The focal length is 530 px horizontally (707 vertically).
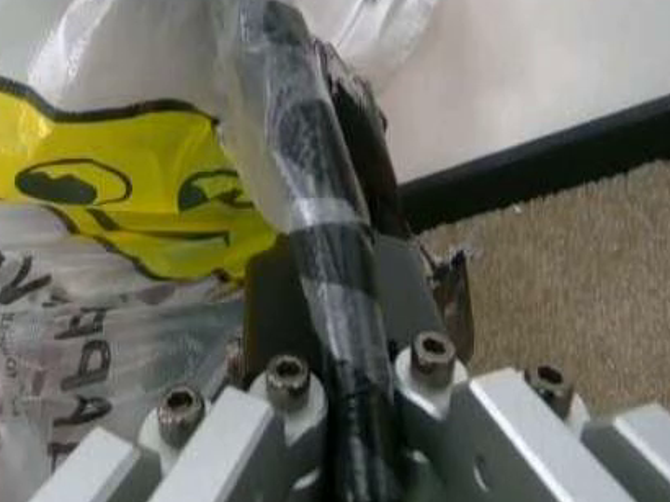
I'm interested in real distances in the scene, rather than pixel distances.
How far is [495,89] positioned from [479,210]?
0.337 ft

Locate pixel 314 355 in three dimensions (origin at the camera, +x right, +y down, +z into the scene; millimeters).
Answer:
(-4, 14, 96)

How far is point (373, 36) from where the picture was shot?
363 millimetres

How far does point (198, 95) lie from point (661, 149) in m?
0.474

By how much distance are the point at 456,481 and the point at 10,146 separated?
92 mm

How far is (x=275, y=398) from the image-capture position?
86 millimetres

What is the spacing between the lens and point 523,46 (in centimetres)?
42.4

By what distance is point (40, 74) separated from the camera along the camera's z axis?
0.291 ft

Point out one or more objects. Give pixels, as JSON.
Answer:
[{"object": "bag film", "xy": [67, 206]}]

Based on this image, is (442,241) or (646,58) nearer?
(646,58)

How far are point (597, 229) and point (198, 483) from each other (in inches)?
18.70

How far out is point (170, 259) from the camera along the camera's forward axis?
5.56 inches

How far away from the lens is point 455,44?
0.425 m

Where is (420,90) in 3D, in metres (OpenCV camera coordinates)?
(0.069, -0.100, 0.451)

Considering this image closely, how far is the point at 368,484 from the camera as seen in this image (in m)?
0.085

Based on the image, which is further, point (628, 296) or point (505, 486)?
point (628, 296)

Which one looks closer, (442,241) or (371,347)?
(371,347)

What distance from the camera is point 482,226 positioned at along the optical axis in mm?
522
